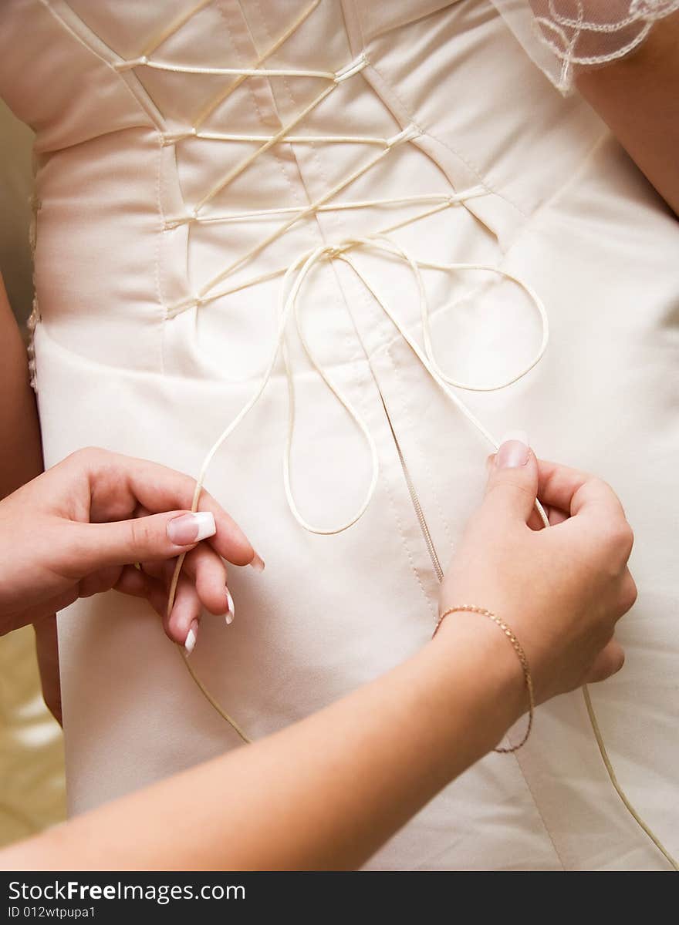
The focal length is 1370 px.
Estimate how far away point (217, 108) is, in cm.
67.5
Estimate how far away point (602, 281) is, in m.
0.67
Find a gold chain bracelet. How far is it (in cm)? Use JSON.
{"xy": [521, 660], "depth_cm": 56.3}
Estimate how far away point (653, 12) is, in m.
0.60
